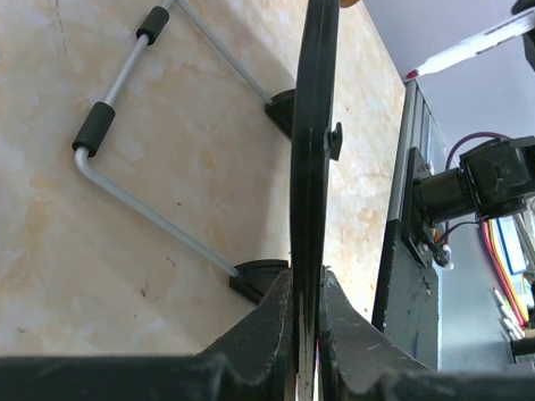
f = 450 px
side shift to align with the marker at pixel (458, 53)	right 7 centimetres
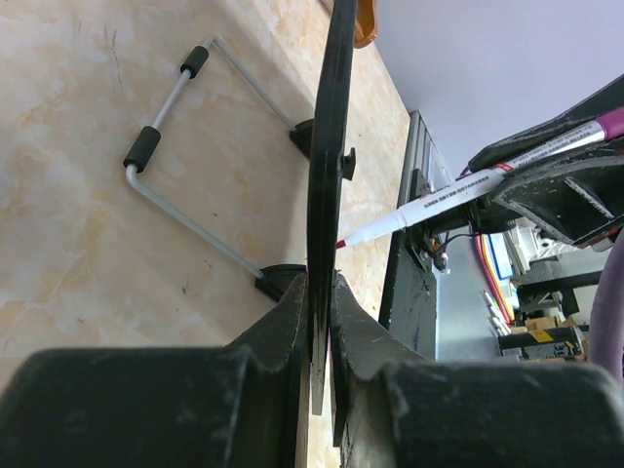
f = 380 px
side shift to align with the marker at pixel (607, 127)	right 13 centimetres
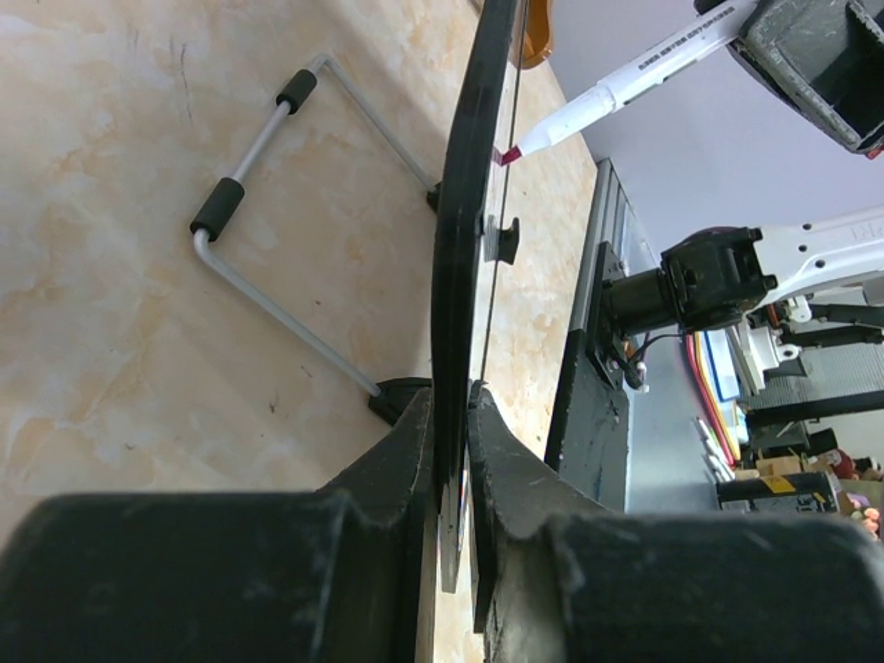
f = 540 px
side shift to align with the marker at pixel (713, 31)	right 7 centimetres
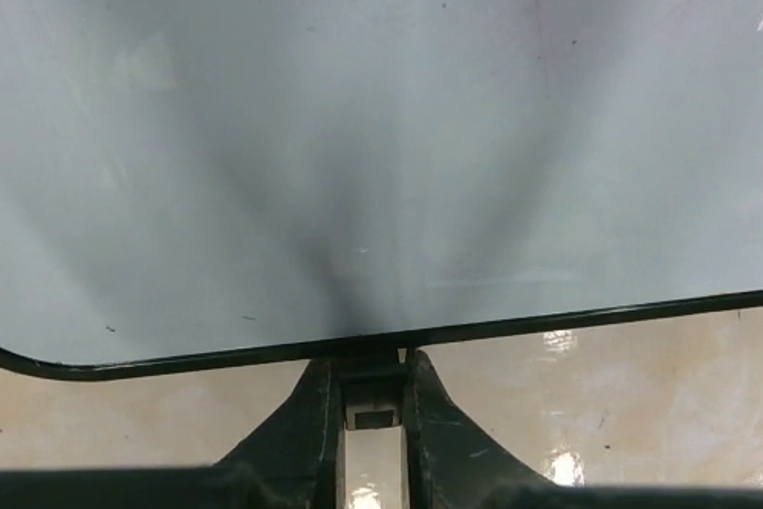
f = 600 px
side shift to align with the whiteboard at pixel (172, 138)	left 4 centimetres
